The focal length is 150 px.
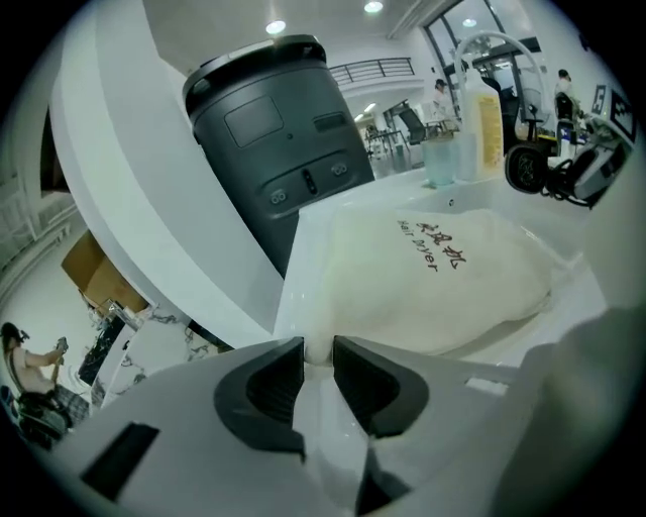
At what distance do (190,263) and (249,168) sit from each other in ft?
1.103

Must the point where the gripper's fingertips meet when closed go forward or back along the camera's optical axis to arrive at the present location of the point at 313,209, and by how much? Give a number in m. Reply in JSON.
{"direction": "forward", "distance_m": 0.255}

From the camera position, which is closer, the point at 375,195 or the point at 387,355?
the point at 387,355

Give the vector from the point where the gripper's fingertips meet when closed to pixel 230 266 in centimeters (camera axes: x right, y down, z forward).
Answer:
(-22.7, -3.7, 22.4)

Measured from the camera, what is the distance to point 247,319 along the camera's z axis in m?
0.343

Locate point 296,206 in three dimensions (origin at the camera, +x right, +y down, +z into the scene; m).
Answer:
(-0.087, -0.180, 0.500)

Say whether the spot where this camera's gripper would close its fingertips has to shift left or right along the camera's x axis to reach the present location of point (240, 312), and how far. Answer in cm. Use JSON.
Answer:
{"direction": "left", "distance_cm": 20.0}

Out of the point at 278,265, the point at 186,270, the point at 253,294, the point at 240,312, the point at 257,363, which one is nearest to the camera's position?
the point at 257,363

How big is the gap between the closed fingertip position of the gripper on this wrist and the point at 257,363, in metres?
0.062

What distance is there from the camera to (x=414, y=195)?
28.8 centimetres

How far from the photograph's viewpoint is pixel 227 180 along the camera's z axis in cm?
41.8

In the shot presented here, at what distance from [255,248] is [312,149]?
36.6cm

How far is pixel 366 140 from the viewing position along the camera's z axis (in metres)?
3.800

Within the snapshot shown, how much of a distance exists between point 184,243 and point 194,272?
0.061m

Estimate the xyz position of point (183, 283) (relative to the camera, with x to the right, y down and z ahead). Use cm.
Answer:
(-30.7, 5.4, 26.7)

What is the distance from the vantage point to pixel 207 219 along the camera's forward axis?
0.294m

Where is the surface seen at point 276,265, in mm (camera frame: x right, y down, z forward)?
(-184, 24, 599)

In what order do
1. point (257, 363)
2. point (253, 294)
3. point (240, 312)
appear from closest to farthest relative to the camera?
1. point (257, 363)
2. point (240, 312)
3. point (253, 294)

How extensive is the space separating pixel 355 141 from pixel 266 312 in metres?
0.637

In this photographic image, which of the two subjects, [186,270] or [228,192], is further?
[228,192]

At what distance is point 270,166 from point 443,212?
0.492 meters

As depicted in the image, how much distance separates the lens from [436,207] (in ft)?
0.926

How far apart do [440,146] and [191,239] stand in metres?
0.528

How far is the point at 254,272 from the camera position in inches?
16.58

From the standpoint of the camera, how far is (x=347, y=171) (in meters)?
0.490

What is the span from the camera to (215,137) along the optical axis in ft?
1.096

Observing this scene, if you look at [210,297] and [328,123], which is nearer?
[210,297]
